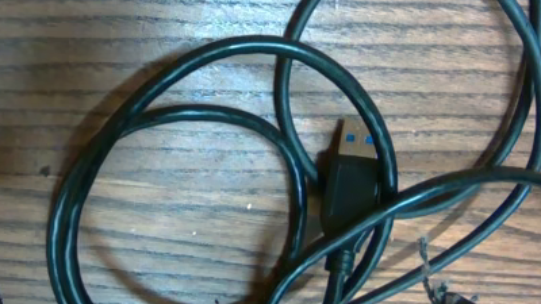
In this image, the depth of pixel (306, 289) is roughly 15 centimetres.
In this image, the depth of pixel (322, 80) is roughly 14 centimetres.
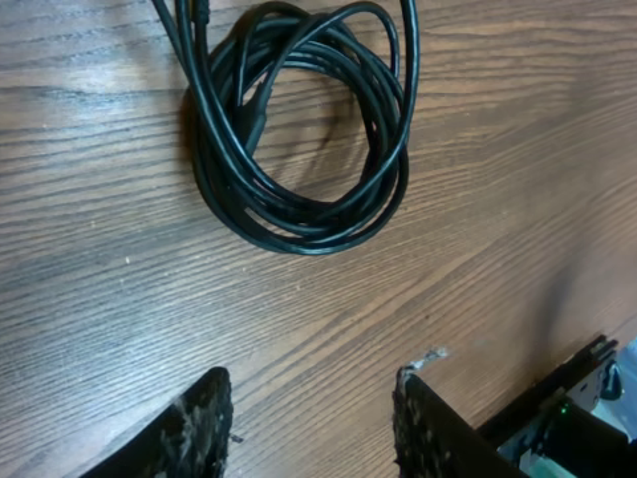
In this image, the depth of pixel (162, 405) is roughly 23 centimetres.
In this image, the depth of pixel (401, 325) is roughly 32 centimetres.
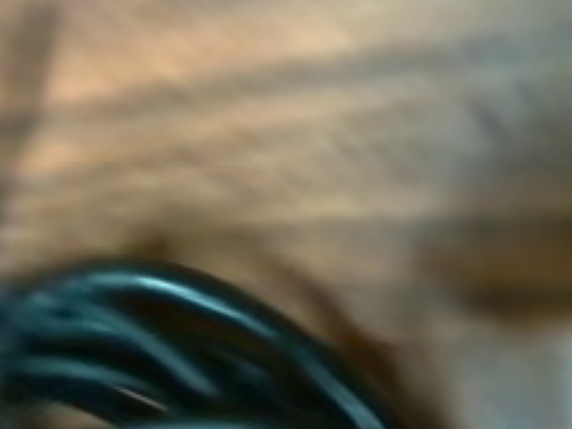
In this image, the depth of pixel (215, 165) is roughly 13 centimetres.
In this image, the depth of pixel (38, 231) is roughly 15 centimetres.
